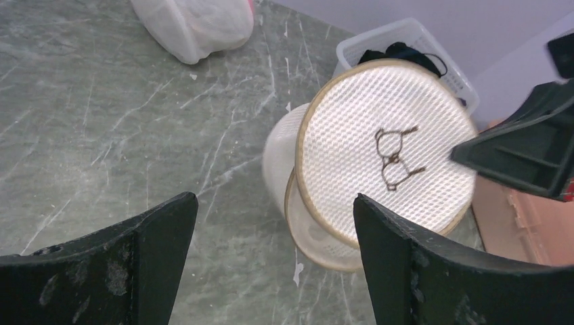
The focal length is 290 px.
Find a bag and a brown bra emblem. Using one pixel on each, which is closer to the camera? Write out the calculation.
Bag: pixel (197, 27), depth ≈ 40.3 cm
Brown bra emblem: pixel (395, 166), depth ≈ 24.8 cm
Comparison: 24.8 < 40.3
Answer: brown bra emblem
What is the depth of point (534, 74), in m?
0.774
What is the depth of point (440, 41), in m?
0.790
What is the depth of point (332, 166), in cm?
24.3
